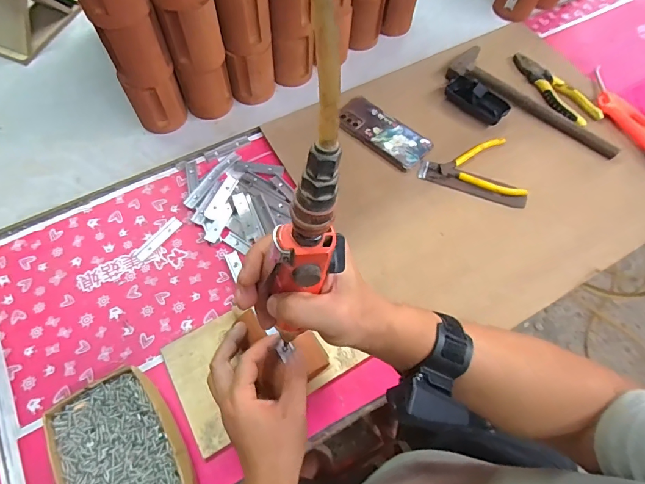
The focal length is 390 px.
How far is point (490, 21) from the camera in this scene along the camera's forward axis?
77.4 cm

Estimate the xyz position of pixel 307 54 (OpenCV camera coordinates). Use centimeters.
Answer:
(-2.5, -31.5, 65.0)

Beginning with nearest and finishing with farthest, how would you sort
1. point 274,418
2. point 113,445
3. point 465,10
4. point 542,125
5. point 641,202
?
point 274,418 → point 113,445 → point 641,202 → point 542,125 → point 465,10

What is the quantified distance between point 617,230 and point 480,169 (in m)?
0.21

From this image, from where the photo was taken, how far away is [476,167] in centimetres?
63.6

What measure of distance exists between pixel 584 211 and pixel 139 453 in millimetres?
667

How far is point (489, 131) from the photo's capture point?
0.66m

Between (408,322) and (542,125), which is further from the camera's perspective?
(542,125)

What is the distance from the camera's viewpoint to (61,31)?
0.70m

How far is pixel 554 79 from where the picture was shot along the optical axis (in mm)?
693

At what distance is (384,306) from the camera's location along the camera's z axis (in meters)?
0.33

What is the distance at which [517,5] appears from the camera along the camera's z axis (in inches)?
28.97

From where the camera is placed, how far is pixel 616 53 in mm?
768

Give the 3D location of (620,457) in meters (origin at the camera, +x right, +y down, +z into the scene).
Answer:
(0.225, 0.163, 0.299)

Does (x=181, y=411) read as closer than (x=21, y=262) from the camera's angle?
Yes

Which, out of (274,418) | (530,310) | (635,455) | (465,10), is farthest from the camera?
(465,10)

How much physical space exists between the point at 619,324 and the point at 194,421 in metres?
1.24

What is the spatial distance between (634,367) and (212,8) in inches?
53.68

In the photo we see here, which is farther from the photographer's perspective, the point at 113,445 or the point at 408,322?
the point at 113,445

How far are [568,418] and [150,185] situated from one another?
1.968 ft

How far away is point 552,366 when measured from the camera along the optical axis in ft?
1.14

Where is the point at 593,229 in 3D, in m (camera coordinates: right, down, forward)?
(0.396, -0.018, 0.577)

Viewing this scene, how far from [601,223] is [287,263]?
53.9 cm
